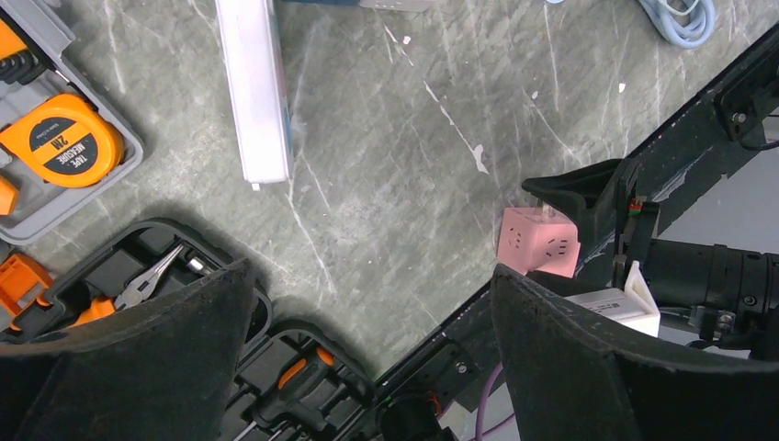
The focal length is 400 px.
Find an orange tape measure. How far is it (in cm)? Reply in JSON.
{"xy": [60, 147], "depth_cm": 27.6}
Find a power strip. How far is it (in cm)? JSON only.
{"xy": [257, 92], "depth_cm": 25.1}
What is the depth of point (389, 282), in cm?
41.5
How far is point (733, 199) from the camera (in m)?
0.51
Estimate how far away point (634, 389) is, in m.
0.06
